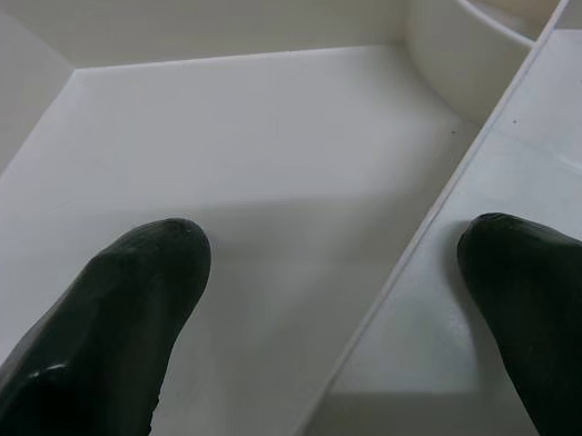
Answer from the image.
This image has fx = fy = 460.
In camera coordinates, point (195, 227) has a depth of 10 centimeters.
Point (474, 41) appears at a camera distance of 10 centimeters.
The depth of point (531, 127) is 11 centimeters.
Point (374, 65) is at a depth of 13 centimeters.
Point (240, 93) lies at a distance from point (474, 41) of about 7 centimeters.
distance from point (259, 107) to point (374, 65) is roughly 4 centimeters
